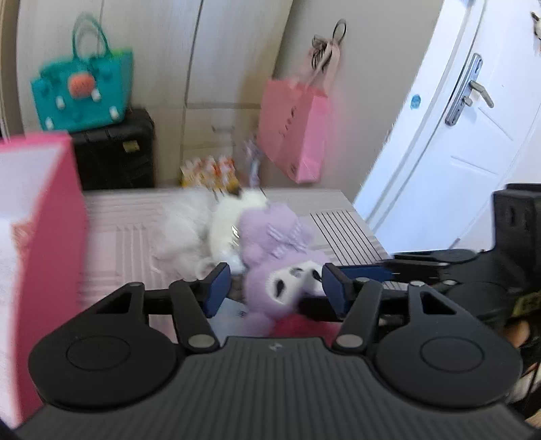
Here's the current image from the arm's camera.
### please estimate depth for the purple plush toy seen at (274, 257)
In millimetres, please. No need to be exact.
About 190 mm

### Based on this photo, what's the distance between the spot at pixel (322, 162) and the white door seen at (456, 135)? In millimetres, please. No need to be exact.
About 423 mm

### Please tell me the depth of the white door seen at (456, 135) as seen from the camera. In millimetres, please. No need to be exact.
About 560 mm

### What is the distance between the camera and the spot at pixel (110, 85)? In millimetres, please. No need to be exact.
About 546 mm

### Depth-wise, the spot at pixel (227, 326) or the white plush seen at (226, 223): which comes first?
The spot at pixel (227, 326)

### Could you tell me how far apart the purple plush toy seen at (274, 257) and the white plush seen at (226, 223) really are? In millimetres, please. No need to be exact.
About 57 mm

